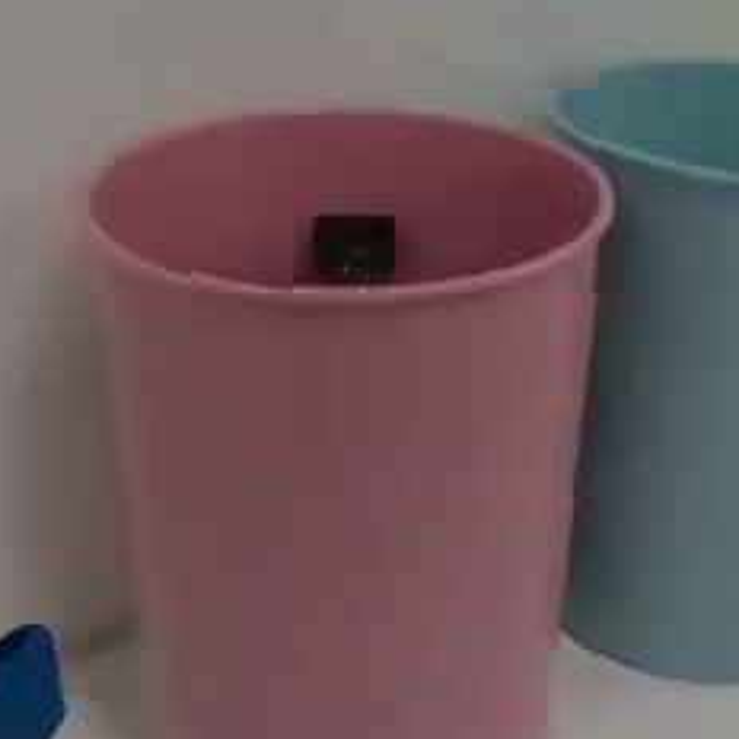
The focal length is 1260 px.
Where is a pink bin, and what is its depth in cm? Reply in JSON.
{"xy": [351, 549], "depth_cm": 36.1}
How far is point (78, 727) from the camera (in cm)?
47.7
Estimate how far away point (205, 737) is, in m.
0.41
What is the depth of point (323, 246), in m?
0.46
